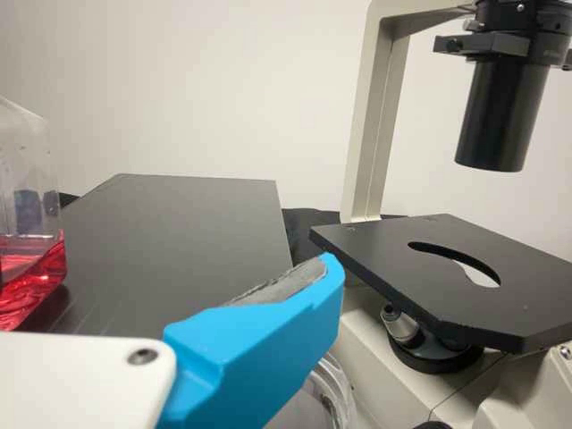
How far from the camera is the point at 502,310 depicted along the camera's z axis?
0.230 m

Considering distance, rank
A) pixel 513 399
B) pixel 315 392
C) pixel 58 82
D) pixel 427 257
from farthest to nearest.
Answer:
pixel 58 82, pixel 427 257, pixel 513 399, pixel 315 392

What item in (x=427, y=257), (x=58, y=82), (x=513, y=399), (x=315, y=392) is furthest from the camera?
(x=58, y=82)

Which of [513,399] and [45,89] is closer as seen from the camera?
[513,399]

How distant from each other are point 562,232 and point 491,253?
88.0 cm

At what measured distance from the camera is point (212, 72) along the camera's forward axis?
86.8 centimetres

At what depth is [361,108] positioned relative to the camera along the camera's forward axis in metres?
0.367

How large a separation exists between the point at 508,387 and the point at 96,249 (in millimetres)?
315

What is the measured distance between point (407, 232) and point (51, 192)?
0.277 metres

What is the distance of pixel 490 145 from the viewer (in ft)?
0.833

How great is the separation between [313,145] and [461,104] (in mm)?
349

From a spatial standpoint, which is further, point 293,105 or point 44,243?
point 293,105

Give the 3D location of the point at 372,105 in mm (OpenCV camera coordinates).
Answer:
(84, -103, 363)

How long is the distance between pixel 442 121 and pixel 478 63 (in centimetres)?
71.6

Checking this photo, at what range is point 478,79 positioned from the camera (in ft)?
0.825

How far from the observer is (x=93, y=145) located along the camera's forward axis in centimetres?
92.1

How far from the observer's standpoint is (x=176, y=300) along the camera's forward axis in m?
0.266

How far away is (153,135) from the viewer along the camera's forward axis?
35.90 inches

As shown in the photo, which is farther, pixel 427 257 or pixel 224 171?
pixel 224 171

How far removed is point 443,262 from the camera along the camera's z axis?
0.291 metres

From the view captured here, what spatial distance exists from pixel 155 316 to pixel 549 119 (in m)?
0.998

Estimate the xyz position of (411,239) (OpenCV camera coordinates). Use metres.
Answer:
(0.110, 0.020, 0.331)

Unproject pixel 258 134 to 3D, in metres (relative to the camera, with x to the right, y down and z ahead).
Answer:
(-0.055, -0.190, 0.916)
